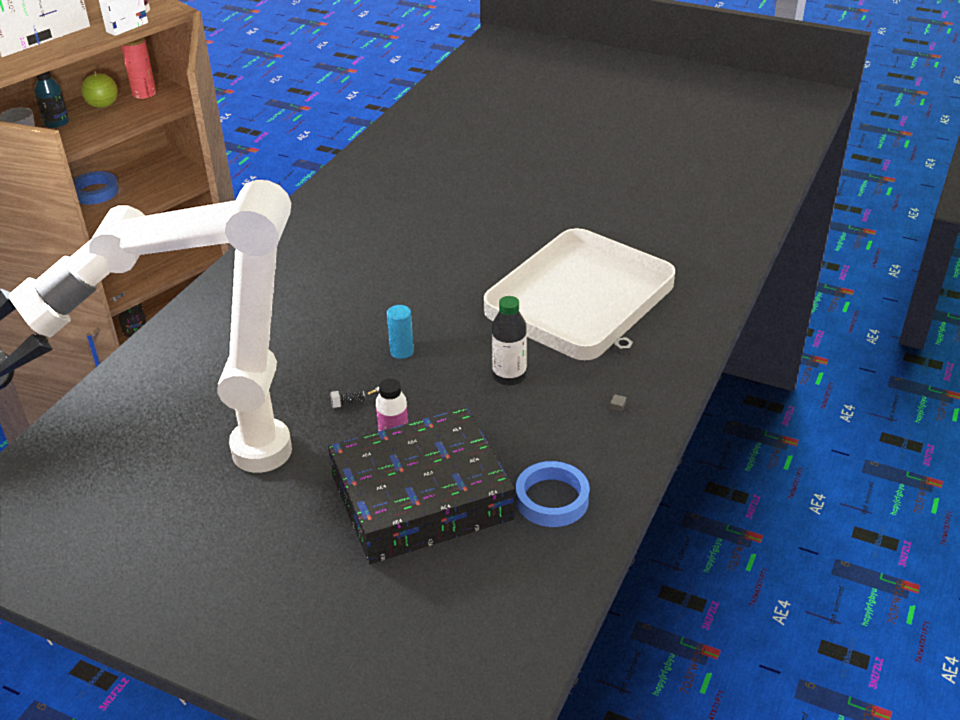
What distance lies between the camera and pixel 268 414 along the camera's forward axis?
154.5 centimetres

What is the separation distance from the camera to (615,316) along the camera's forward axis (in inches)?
72.23

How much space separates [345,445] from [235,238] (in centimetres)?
34.4

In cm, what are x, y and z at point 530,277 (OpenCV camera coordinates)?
(8.6, -14.0, 192.2)

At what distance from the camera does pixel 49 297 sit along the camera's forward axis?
1.512 m

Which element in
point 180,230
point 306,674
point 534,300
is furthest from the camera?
point 534,300

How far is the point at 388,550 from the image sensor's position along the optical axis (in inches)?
56.86

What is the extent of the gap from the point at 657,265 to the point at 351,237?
1.795ft

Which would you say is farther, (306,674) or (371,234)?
(371,234)

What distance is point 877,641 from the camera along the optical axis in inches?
93.72

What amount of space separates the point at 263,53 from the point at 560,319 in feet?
10.649

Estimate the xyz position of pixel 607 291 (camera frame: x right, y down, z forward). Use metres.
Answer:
(0.213, -0.114, 1.888)

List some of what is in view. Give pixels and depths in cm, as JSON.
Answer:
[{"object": "bolt", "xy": [345, 399], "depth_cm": 166.9}, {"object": "tray", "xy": [583, 292], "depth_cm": 188.6}]

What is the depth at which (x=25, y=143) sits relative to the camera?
6.703 ft

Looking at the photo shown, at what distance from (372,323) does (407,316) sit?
0.438ft

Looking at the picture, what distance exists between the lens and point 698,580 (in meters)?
2.514

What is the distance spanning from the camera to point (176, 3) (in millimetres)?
2451

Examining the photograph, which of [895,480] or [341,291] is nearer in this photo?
[341,291]
